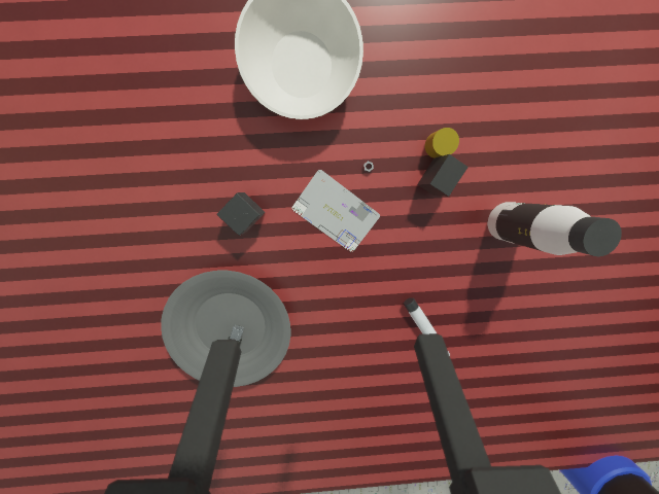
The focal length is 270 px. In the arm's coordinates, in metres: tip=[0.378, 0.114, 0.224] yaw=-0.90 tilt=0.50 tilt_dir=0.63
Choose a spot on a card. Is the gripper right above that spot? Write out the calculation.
Card: pixel (336, 211)
Where the gripper would land: (321, 241)
Gap right in the picture: about 0.017 m
Gap up in the picture: about 0.034 m
Picture right, in the arm's axes = (cos(yaw), sin(yaw)) = (cos(-0.90), sin(-0.90)) = (0.622, -0.783)
Picture up, in the arm's axes = (-sin(yaw), cos(yaw)) = (0.783, 0.622)
Move = gap right * picture right + gap up * picture up = 0.017 * (0.622, -0.783) + 0.034 * (0.783, 0.622) = (0.037, 0.008) m
Target = tip + move = (0.378, 0.114) + (0.037, 0.008) = (0.415, 0.122) m
Distance to move = sqrt(0.037^2 + 0.008^2) = 0.038 m
Lined up (within 0.02 m)? 0.038 >= 0.02, so no
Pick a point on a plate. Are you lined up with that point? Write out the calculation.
Plate: pixel (216, 317)
Where the gripper would land: (321, 241)
Gap right in the picture: about -0.126 m
Gap up in the picture: about -0.088 m
Picture right, in the arm's axes = (cos(yaw), sin(yaw)) = (cos(-0.90), sin(-0.90)) = (0.622, -0.783)
Picture up, in the arm's axes = (-sin(yaw), cos(yaw)) = (0.783, 0.622)
Move = gap right * picture right + gap up * picture up = -0.126 * (0.622, -0.783) + (-0.088) * (0.783, 0.622) = (-0.147, 0.044) m
Target = tip + move = (0.378, 0.114) + (-0.147, 0.044) = (0.231, 0.158) m
Distance to move = sqrt((-0.147)^2 + 0.044^2) = 0.153 m
Lined up (within 0.02 m)? 0.153 >= 0.02, so no
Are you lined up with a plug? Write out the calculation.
Plug: pixel (237, 333)
Where the gripper would land: (321, 241)
Gap right in the picture: about -0.100 m
Gap up in the picture: about -0.103 m
Picture right, in the arm's axes = (cos(yaw), sin(yaw)) = (cos(-0.90), sin(-0.90)) = (0.622, -0.783)
Picture up, in the arm's axes = (-sin(yaw), cos(yaw)) = (0.783, 0.622)
Move = gap right * picture right + gap up * picture up = -0.100 * (0.622, -0.783) + (-0.103) * (0.783, 0.622) = (-0.143, 0.014) m
Target = tip + move = (0.378, 0.114) + (-0.143, 0.014) = (0.235, 0.128) m
Distance to move = sqrt((-0.143)^2 + 0.014^2) = 0.144 m
Lined up (within 0.02 m)? 0.144 >= 0.02, so no
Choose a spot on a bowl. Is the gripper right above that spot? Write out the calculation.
Bowl: pixel (299, 54)
Where the gripper would land: (321, 241)
Gap right in the picture: about -0.018 m
Gap up in the picture: about 0.189 m
Picture right, in the arm's axes = (cos(yaw), sin(yaw)) = (cos(-0.90), sin(-0.90)) = (0.622, -0.783)
Picture up, in the arm's axes = (-sin(yaw), cos(yaw)) = (0.783, 0.622)
Move = gap right * picture right + gap up * picture up = -0.018 * (0.622, -0.783) + 0.189 * (0.783, 0.622) = (0.137, 0.132) m
Target = tip + move = (0.378, 0.114) + (0.137, 0.132) = (0.515, 0.246) m
Distance to move = sqrt(0.137^2 + 0.132^2) = 0.190 m
Lined up (within 0.02 m)? 0.190 >= 0.02, so no
